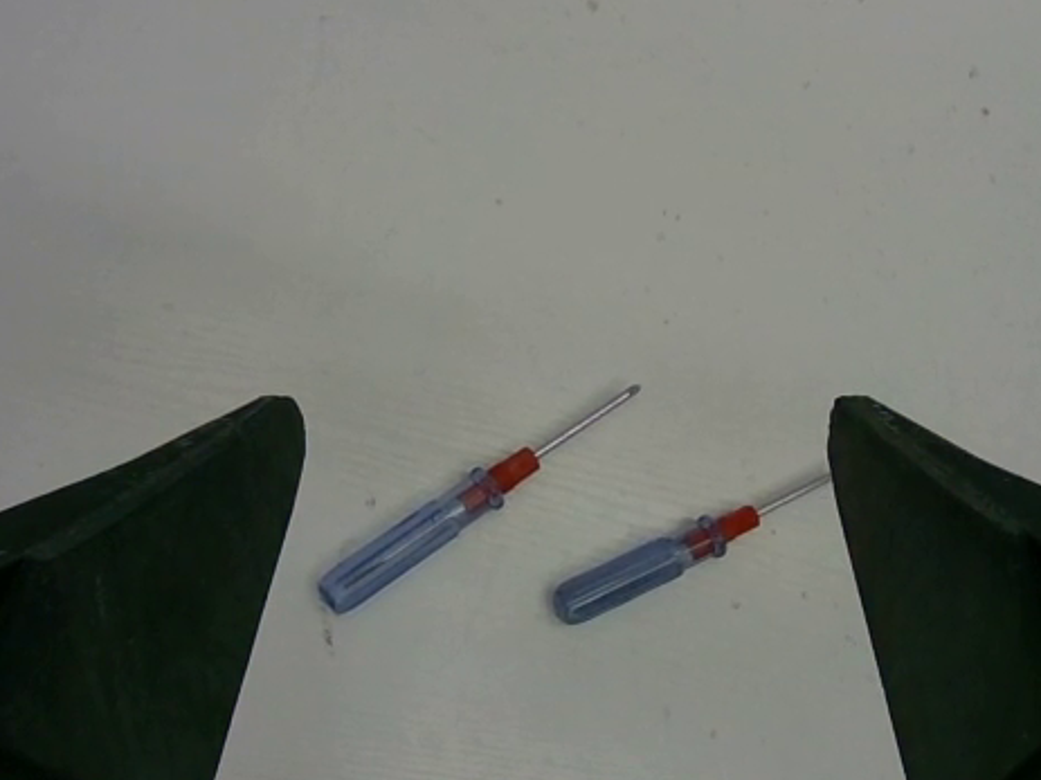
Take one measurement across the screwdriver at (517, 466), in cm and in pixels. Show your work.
Actual size ≈ 16.2 cm
Edge pixels: (324, 601), (634, 385)
Apparent size = √((634 - 324)² + (601 - 385)²) = 378 px
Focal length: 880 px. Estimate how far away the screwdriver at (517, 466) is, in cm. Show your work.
Depth = focal length · actual size / apparent size = 880 · 16.2 / 378 = 37.7 cm
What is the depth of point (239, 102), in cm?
39.6
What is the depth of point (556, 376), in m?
0.41
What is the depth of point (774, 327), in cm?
44.9
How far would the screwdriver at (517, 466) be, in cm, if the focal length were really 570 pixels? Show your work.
Depth = focal length · actual size / apparent size = 570 · 16.2 / 378 = 24.4 cm
